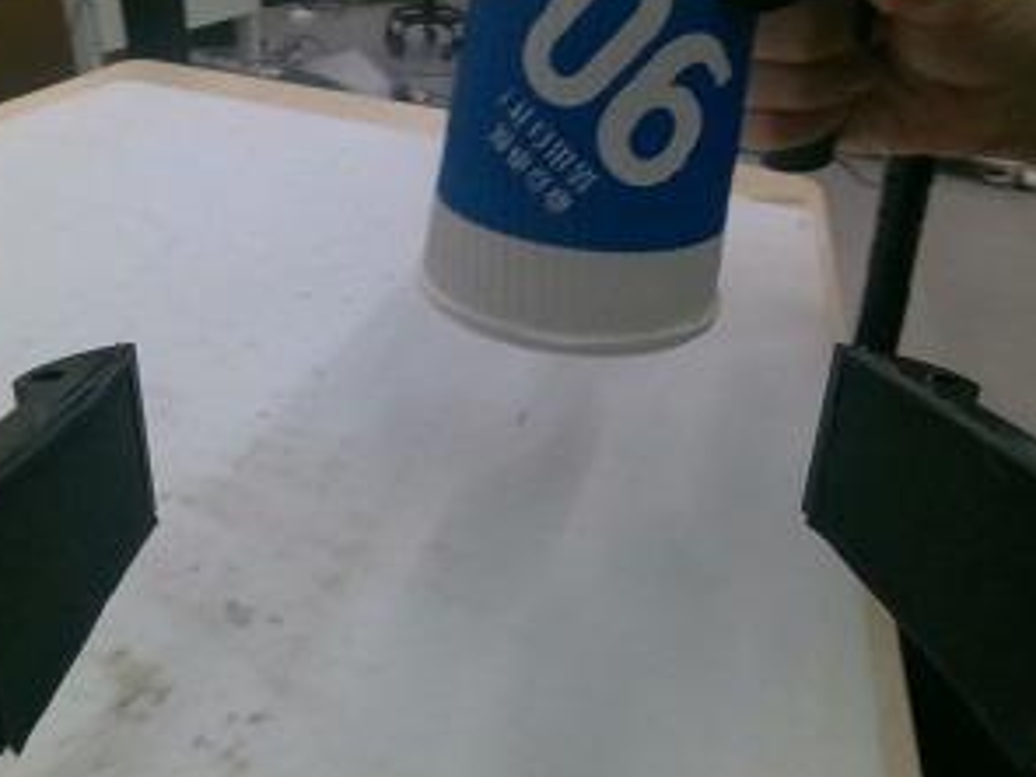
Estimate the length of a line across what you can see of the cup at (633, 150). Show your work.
Real size ≈ 6.0 cm
Endpoints: (451, 127), (732, 163)
Size in the image = √((732 − 451)² + (163 − 127)²) = 283 px
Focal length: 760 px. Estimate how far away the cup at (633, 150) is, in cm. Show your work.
Depth = focal length × real size ÷ size in the image = 760 × 6.0 ÷ 283 = 16.1 cm
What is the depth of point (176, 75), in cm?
60.4
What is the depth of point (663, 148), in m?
0.153
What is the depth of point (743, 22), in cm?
14.9
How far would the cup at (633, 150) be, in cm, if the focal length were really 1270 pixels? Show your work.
Depth = focal length × real size ÷ size in the image = 1270 × 6.0 ÷ 283 = 26.9 cm
